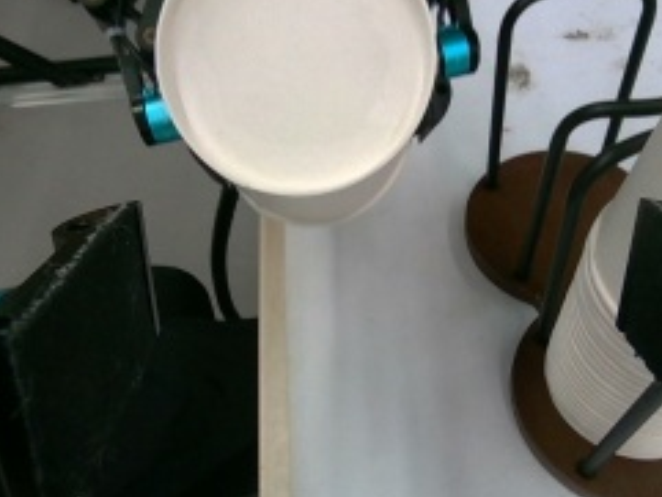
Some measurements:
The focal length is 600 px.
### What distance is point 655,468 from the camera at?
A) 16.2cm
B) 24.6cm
B

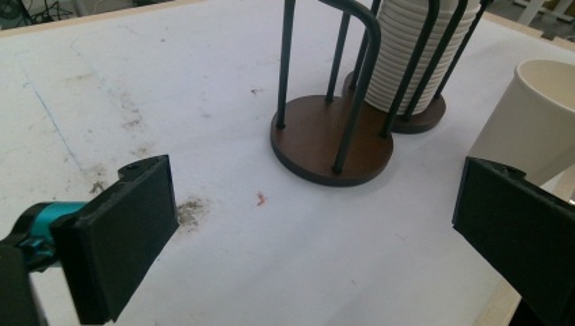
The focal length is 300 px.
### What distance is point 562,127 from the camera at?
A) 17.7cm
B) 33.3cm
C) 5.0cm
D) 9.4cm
A

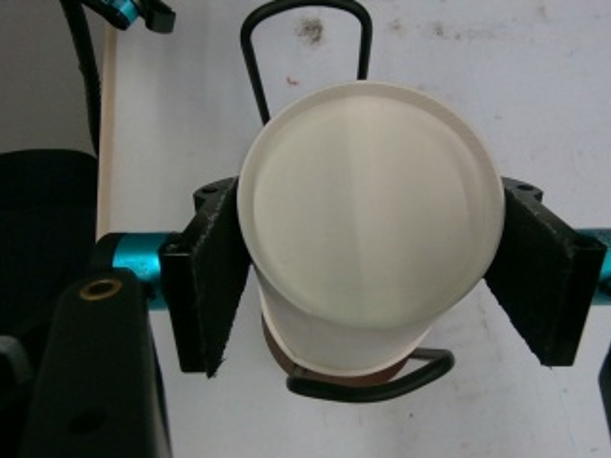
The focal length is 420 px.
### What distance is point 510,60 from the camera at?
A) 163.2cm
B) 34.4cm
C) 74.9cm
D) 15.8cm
B

